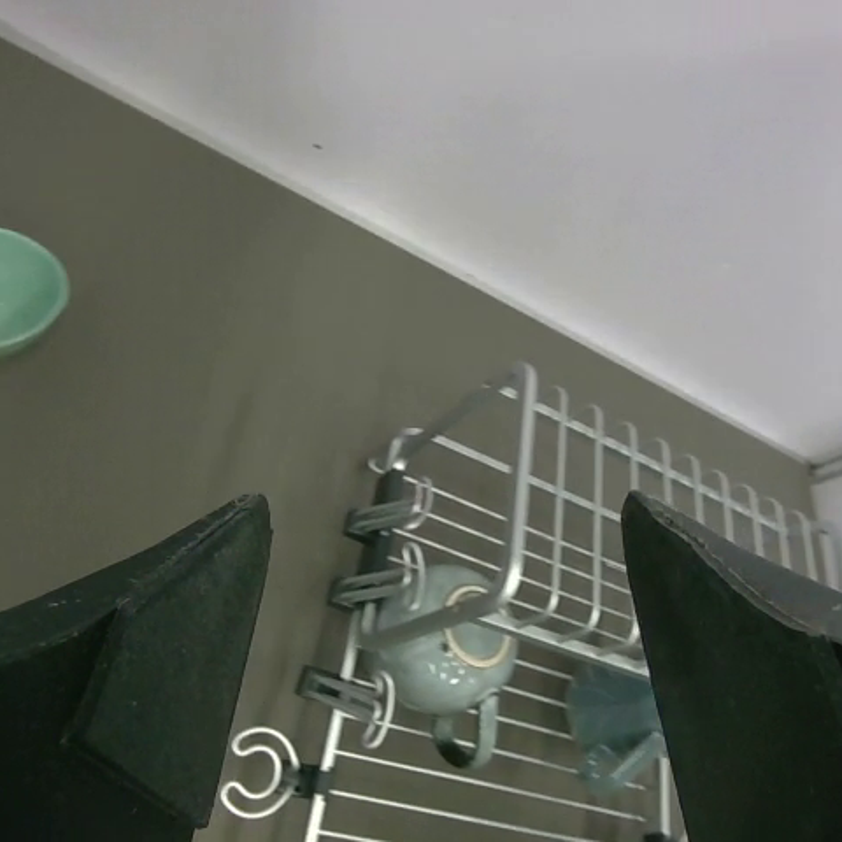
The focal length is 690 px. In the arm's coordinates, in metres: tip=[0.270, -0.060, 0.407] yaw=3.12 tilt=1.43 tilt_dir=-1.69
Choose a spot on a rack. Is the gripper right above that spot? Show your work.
Rack: at (511, 507)
Where the gripper would land: (126, 709)
Error right in the image ≈ 0.131 m
Error up in the image ≈ 0.083 m
Image right, in the arm's axes = (cos(yaw), sin(yaw)) = (cos(3.12), sin(3.12)) = (-1.000, 0.022)
Image up, in the arm's axes = (-sin(yaw), cos(yaw)) = (-0.022, -1.000)
Move = error right × image right + error up × image up = 0.131 × (-1.000, 0.022) + 0.083 × (-0.022, -1.000) = (-0.133, -0.080) m
Target = tip + move = (0.270, -0.060) + (-0.133, -0.080) = (0.137, -0.140) m
Length of the move = √((-0.133)² + (-0.080)²) = 0.155 m
Lined up (within 0.02 m)? 0.155 ≥ 0.02, so no
